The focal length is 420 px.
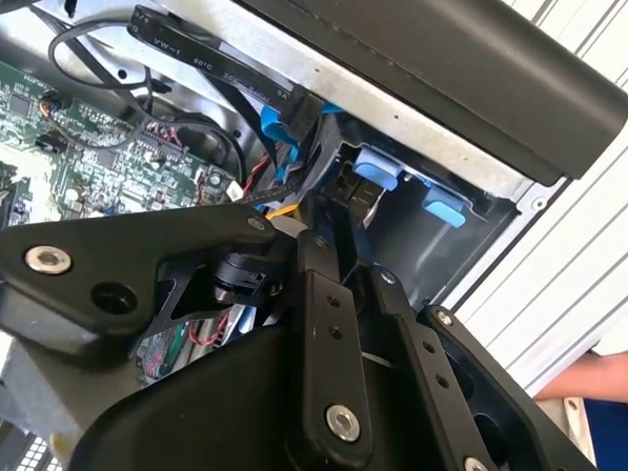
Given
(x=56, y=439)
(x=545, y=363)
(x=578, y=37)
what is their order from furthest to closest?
(x=545, y=363) → (x=578, y=37) → (x=56, y=439)

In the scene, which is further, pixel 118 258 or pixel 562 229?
pixel 562 229

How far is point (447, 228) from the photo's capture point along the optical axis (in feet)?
0.637

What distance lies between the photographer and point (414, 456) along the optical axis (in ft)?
0.234

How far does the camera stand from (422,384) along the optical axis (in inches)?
3.13

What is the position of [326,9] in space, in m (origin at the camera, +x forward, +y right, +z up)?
(0.114, 0.003, 0.062)

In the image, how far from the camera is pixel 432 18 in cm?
11.7

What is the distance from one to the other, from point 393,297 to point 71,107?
0.258 meters

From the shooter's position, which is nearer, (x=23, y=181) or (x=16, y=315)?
(x=16, y=315)

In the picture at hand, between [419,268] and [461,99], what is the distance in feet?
0.316

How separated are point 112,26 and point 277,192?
100mm

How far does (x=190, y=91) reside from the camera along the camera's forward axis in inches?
10.84

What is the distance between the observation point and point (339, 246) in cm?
13.6

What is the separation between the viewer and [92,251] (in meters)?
0.073

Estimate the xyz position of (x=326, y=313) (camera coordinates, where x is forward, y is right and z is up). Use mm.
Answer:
(87, 3, -16)

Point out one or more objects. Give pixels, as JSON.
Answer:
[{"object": "blue cable", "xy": [277, 125]}]

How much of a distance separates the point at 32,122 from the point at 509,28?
0.288m

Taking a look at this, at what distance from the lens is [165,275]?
8.7 centimetres
